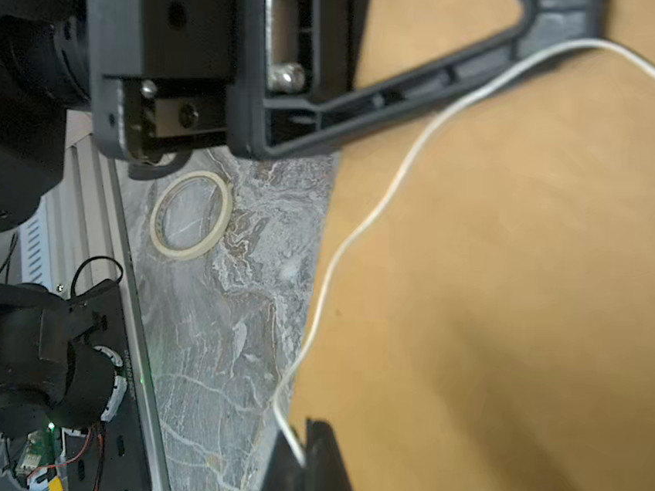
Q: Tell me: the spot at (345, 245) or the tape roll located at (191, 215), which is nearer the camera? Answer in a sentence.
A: The spot at (345, 245) is closer.
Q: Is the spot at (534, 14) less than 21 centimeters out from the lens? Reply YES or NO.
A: YES
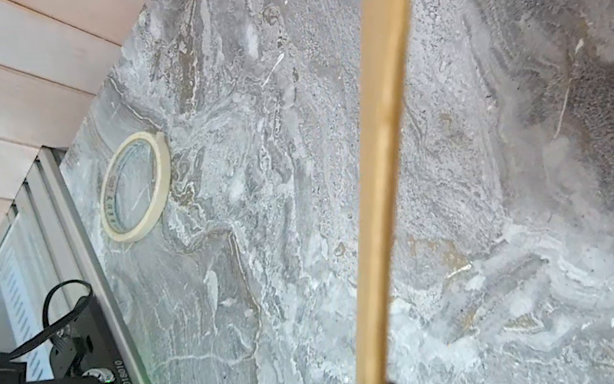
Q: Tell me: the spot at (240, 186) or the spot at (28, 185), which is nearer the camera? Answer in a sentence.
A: The spot at (240, 186) is closer.
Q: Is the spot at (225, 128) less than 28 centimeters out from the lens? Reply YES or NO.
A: NO
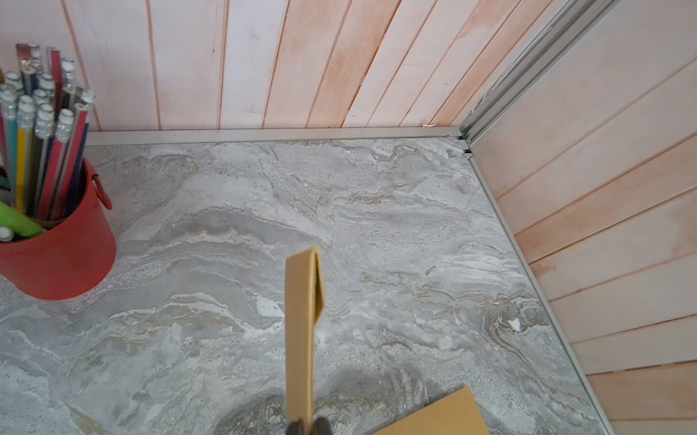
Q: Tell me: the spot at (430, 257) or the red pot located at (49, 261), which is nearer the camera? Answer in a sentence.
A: The red pot located at (49, 261) is closer.
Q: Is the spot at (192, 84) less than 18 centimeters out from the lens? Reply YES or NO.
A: NO
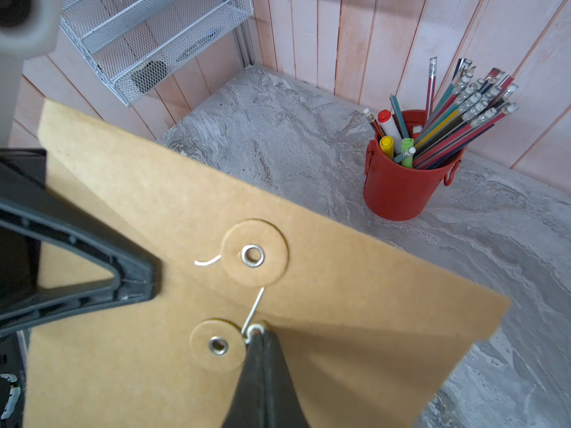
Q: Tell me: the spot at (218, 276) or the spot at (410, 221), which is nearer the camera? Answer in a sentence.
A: The spot at (218, 276) is closer.
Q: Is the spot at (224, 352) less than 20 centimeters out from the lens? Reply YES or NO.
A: YES
